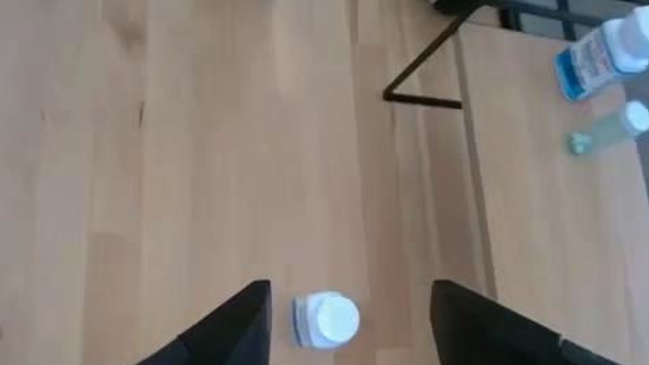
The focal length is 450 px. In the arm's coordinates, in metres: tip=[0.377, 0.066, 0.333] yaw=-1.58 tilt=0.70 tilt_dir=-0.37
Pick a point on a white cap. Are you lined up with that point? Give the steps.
White cap: at (646, 32)
Where the gripper would land, going straight down: (215, 337)
Error right in the picture ≈ 0.310 m
Error up in the picture ≈ 0.235 m
Picture right, in the arm's axes = (cos(yaw), sin(yaw)) = (cos(-1.58), sin(-1.58)) = (-0.009, -1.000)
Picture up, in the arm's axes = (-sin(yaw), cos(yaw)) = (1.000, -0.009)
Move = error right × picture right + error up × picture up = 0.310 × (-0.009, -1.000) + 0.235 × (1.000, -0.009) = (0.232, -0.312) m
Goal = tip + move = (0.377, 0.066) + (0.232, -0.312) = (0.609, -0.246) m
Length of the move = √(0.232² + (-0.312)²) = 0.389 m
Lined up (within 0.02 m)? 0.389 ≥ 0.02, so no
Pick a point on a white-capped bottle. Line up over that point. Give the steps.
White-capped bottle: at (613, 53)
Where the gripper would land, going straight down: (215, 337)
Error right in the picture ≈ 0.306 m
Error up in the picture ≈ 0.233 m
Picture right, in the arm's axes = (cos(yaw), sin(yaw)) = (cos(-1.58), sin(-1.58)) = (-0.009, -1.000)
Picture up, in the arm's axes = (-sin(yaw), cos(yaw)) = (1.000, -0.009)
Move = error right × picture right + error up × picture up = 0.306 × (-0.009, -1.000) + 0.233 × (1.000, -0.009) = (0.230, -0.308) m
Goal = tip + move = (0.377, 0.066) + (0.230, -0.308) = (0.607, -0.242) m
Length of the move = √(0.230² + (-0.308)²) = 0.384 m
Lined up already (within 0.02 m)? 0.384 ≥ 0.02, so no
